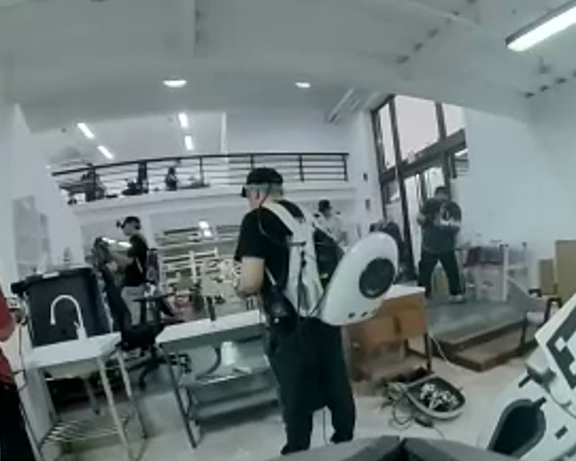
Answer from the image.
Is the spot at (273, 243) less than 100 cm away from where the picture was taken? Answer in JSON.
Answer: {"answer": false}
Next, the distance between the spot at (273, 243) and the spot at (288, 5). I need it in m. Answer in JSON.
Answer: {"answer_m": 1.776}
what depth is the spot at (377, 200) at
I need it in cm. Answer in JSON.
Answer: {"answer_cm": 645.1}
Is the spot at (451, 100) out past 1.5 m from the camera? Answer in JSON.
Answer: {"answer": true}
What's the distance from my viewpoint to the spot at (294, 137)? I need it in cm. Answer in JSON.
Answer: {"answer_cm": 723.6}
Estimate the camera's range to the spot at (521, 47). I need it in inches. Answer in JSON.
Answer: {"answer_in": 72.1}
